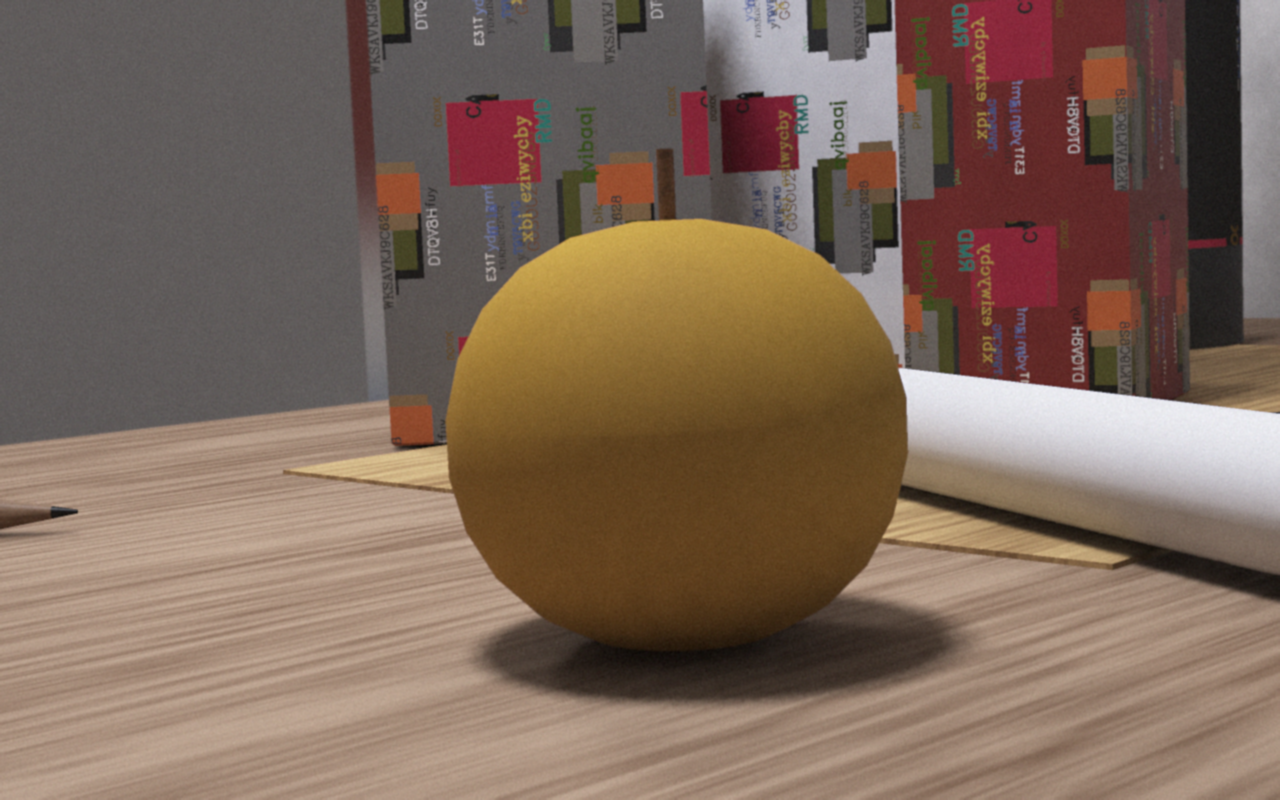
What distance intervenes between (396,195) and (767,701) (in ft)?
0.992

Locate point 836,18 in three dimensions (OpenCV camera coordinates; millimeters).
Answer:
(62, -121, 579)

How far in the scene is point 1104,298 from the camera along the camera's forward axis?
19.49 inches

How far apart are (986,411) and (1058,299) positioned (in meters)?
0.165

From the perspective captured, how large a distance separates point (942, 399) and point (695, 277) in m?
0.137

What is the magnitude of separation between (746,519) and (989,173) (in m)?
0.296

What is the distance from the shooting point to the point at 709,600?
23.8 centimetres

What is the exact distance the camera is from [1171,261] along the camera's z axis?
0.538 meters

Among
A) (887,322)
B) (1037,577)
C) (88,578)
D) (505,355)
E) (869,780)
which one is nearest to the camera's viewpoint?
(869,780)

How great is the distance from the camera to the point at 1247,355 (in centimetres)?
68.4

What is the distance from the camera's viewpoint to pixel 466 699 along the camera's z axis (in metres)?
0.239

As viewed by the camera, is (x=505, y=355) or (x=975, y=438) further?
(x=975, y=438)

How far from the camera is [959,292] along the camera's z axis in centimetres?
51.4

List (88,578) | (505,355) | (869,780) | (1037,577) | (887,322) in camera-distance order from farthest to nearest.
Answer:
(887,322) → (88,578) → (1037,577) → (505,355) → (869,780)

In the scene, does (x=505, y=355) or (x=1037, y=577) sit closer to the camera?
(x=505, y=355)

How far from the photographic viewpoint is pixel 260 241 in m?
5.723

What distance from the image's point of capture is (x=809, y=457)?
9.24 inches

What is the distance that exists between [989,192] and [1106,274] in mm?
40

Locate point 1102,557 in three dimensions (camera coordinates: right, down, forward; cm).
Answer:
(7.9, 2.7, 30.9)

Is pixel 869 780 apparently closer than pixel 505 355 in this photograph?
Yes

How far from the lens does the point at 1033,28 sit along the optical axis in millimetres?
496

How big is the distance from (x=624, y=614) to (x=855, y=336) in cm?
4.8

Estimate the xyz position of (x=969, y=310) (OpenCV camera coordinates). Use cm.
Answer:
(9.3, -2.5, 51.3)
